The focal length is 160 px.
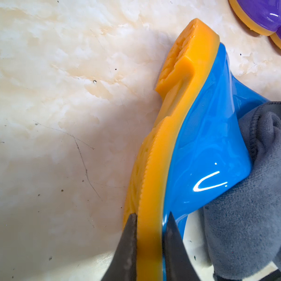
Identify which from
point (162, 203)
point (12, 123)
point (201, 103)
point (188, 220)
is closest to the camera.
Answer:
point (162, 203)

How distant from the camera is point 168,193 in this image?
0.266 feet

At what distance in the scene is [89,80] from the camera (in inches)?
6.26

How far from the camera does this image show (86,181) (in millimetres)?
144

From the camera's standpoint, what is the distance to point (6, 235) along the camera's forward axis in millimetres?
123

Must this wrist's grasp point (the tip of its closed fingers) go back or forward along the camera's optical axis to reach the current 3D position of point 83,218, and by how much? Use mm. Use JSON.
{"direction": "forward", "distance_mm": 42}

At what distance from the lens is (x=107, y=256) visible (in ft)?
0.456

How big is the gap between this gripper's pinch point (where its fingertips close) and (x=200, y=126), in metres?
0.068

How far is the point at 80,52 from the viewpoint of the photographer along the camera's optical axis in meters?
0.161

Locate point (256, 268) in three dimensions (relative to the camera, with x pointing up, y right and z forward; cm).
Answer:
(-9.3, 9.0, 12.1)

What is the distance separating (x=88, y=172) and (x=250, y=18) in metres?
0.315

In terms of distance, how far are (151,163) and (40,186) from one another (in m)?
0.104

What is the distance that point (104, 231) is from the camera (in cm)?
14.1

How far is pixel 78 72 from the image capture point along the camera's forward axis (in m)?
0.157

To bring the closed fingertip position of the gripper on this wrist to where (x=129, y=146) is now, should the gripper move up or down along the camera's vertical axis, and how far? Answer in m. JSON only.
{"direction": "up", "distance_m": 0.042}

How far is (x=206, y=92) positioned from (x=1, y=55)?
177 mm

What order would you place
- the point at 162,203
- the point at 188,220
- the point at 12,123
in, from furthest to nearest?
the point at 188,220
the point at 12,123
the point at 162,203

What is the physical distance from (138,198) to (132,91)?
119 millimetres

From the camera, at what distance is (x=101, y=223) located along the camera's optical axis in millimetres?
142

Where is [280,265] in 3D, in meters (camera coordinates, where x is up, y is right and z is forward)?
(-0.116, 0.139, 0.154)

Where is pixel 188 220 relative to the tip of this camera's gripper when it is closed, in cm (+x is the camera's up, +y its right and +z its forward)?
(-3.1, 4.6, 6.7)

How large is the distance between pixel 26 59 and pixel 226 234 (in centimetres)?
22.7

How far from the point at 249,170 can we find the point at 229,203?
30 mm

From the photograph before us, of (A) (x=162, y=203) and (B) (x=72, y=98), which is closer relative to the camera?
(A) (x=162, y=203)

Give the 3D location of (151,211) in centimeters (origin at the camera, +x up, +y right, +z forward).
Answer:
(-3.1, 0.5, 7.5)

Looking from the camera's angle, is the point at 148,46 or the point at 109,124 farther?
the point at 148,46

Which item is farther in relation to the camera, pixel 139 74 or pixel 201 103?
pixel 139 74
